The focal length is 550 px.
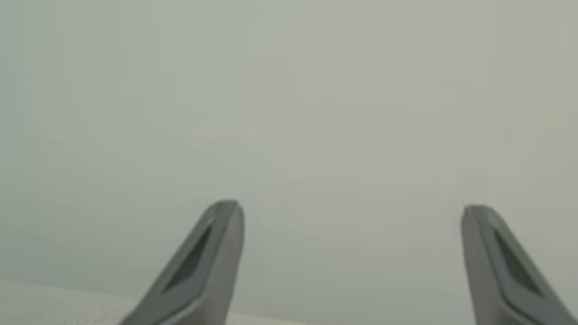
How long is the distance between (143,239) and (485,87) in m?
0.468

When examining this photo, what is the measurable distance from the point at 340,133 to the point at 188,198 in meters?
0.213

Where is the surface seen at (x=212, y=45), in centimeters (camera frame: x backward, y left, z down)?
(-62.1, 8.5, -13.1)

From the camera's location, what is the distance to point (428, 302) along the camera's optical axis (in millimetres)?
658

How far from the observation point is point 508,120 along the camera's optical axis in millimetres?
566

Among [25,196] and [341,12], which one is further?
[25,196]

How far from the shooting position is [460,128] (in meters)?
0.581

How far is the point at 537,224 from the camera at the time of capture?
59.3cm

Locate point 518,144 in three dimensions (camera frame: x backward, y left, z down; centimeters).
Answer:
(-57.1, -24.6, -2.0)

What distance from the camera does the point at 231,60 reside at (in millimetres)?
621

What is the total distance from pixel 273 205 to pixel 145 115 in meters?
0.188

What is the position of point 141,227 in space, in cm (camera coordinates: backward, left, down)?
(-72.7, 19.0, 8.5)

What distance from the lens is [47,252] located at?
2.565ft

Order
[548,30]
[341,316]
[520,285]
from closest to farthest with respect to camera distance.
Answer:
1. [520,285]
2. [548,30]
3. [341,316]

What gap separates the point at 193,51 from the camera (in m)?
0.629

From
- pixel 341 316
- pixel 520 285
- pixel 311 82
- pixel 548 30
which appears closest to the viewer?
pixel 520 285

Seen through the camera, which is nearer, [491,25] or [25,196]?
[491,25]

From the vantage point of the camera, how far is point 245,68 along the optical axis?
0.620 meters

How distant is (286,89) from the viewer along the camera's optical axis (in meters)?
0.616

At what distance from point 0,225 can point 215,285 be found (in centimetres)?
80.1

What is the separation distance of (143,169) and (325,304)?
0.937ft

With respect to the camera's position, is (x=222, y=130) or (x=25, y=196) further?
(x=25, y=196)

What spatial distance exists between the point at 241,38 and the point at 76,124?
0.246 metres
